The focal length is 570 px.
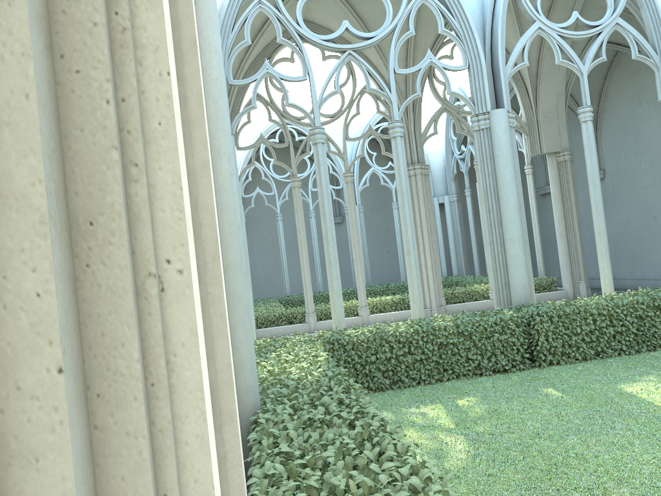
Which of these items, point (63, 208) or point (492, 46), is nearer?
point (63, 208)

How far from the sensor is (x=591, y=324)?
8362mm

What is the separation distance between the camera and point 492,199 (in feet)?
30.6

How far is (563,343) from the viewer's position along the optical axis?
8.38 metres

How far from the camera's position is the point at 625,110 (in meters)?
18.1

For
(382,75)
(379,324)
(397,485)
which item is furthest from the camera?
(382,75)

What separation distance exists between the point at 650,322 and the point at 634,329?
1.28 ft

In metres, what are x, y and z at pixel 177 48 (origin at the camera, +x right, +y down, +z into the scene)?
(-0.22, -0.29, 0.83)

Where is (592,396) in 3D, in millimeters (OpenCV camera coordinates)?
(2973, 1686, 6487)

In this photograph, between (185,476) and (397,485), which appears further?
(397,485)

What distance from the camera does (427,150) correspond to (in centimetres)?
2333

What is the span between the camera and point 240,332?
412cm

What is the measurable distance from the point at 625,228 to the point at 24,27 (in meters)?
20.9

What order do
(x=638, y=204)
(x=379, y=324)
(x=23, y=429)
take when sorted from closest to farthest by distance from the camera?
(x=23, y=429) → (x=379, y=324) → (x=638, y=204)

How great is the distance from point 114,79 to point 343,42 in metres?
14.3

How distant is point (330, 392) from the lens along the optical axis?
4374 millimetres

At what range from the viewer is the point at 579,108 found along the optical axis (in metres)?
9.70

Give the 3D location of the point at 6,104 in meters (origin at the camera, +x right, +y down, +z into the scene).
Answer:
(-0.20, -0.09, 0.35)

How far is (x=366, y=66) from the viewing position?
9121mm

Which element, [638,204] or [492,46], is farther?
[638,204]

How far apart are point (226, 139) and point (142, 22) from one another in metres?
3.87

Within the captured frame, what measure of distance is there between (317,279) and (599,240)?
44.3 feet

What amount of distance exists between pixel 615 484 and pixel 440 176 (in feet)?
64.3
